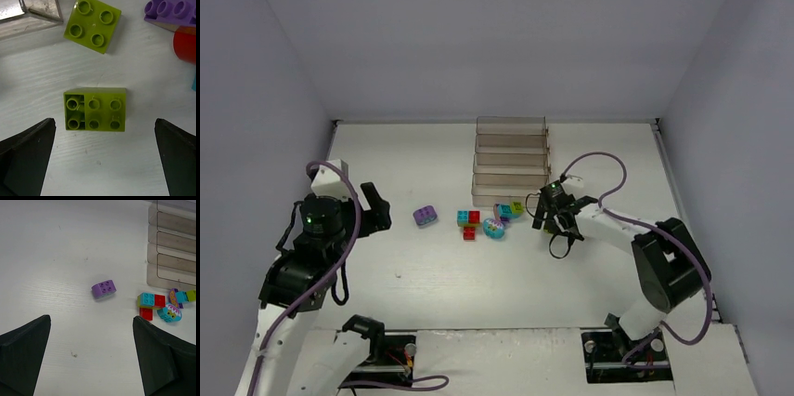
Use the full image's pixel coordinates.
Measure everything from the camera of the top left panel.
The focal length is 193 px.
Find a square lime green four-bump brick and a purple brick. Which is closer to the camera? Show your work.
Square lime green four-bump brick: at (92, 23), depth ≈ 13.1 cm
Purple brick: at (189, 2), depth ≈ 10.6 cm
Compare the depths: 10.6 < 13.1
Closer to the camera: purple brick
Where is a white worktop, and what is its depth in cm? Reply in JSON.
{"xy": [111, 175], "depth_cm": 18.6}
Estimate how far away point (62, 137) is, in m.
0.18
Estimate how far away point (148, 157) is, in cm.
17.8
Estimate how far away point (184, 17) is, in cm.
10.6
